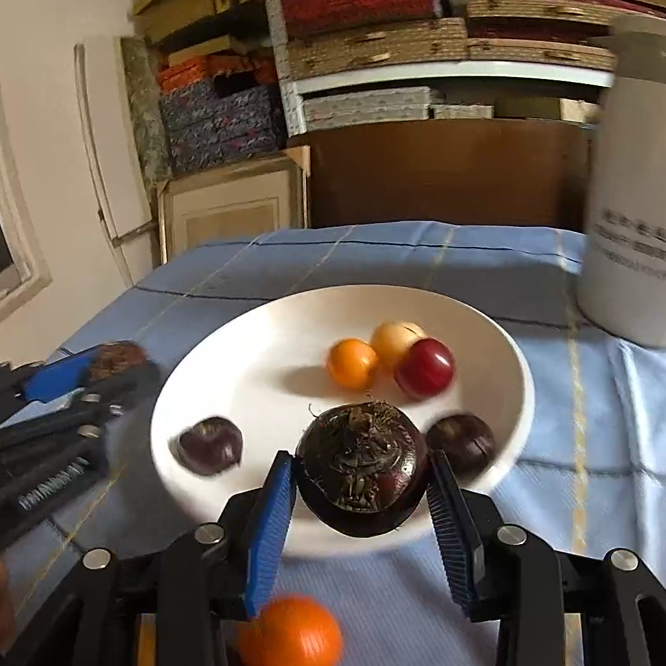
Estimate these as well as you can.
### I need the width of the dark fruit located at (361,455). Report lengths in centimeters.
Something like 3.6 centimeters.

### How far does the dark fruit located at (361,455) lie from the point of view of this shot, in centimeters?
Roughly 10.7 centimeters from the viewpoint.

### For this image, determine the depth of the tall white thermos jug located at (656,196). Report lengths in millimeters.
Roughly 221 millimeters.

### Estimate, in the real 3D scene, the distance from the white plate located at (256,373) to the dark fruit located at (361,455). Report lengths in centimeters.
~22.3 centimeters

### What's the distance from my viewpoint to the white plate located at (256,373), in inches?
Around 12.3 inches.

